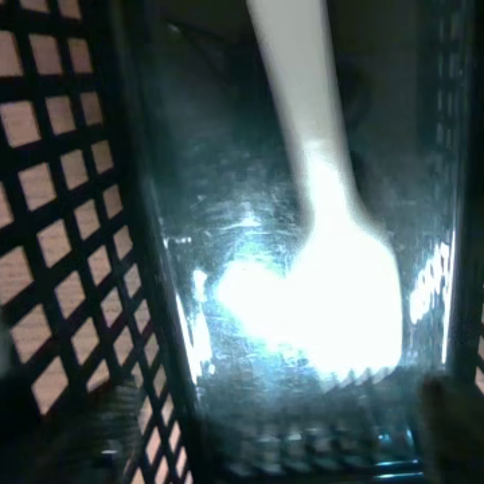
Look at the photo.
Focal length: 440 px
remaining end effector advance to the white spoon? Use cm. 5.8
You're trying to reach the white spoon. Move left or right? right
